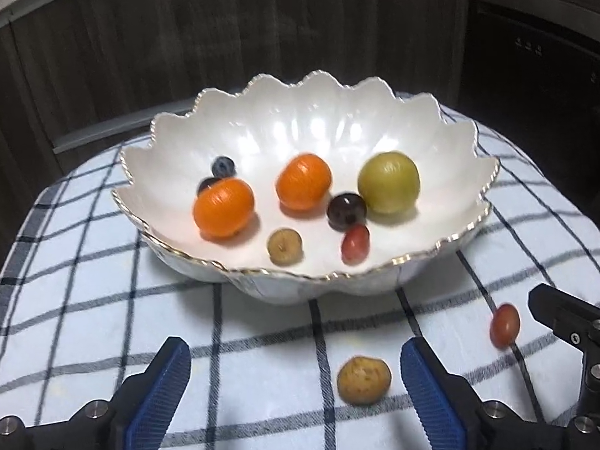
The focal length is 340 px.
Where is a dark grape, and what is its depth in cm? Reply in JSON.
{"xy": [346, 210], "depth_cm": 23.7}
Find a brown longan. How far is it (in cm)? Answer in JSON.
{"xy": [364, 379], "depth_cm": 15.2}
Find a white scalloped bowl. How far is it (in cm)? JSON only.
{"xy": [431, 141], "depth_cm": 28.0}
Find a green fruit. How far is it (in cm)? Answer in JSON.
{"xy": [388, 174], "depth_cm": 22.8}
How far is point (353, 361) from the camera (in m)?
0.160
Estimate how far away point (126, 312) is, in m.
0.212
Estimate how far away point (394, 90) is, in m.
0.726
